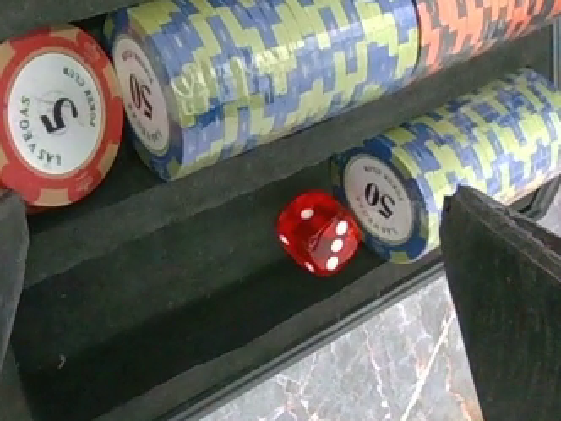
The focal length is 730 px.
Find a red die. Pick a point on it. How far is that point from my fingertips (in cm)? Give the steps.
Where the fingertips would meet: pixel (231, 200), depth ≈ 15.0 cm
Red die: pixel (320, 234), depth ≈ 20.6 cm
Forward = object depth - fingertip depth = 20.6 - 15.0 = 5.6 cm
Right of the fingertips ≈ 2.4 cm
Down from the fingertips ≈ 1.6 cm
Straight-line distance = √(forward² + right² + down²) = √(5.6² + 2.4² + 1.6²) = 6.3 cm
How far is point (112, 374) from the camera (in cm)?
18.5
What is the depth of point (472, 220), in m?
0.130
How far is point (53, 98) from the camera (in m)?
0.154
